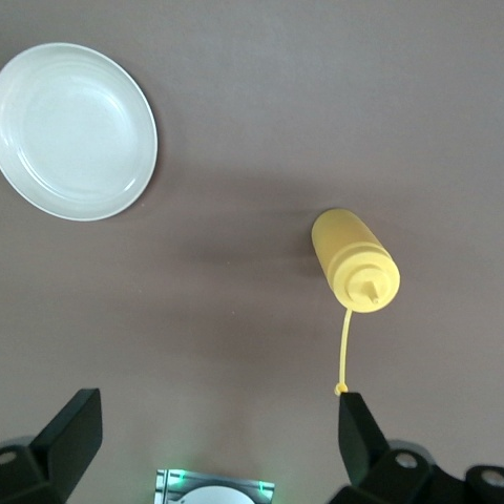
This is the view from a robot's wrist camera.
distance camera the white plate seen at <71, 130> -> About 485 mm.
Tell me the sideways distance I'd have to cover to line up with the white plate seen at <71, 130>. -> Left 200 mm.
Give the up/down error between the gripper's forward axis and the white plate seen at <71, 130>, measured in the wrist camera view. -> Up 169 mm.
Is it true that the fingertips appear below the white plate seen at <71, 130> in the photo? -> Yes.
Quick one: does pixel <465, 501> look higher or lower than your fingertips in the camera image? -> Lower.
